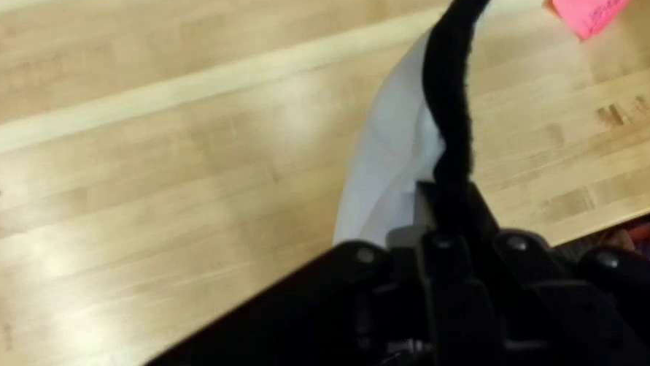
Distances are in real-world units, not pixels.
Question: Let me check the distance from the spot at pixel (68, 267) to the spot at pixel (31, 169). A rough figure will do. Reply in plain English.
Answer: The distance separating the spot at pixel (68, 267) and the spot at pixel (31, 169) is roughly 10 centimetres.

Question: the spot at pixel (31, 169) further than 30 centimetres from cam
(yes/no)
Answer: yes

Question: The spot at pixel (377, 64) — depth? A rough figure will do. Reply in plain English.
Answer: The depth of the spot at pixel (377, 64) is 57 centimetres.

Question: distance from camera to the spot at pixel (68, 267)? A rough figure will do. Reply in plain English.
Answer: The depth of the spot at pixel (68, 267) is 54 centimetres.

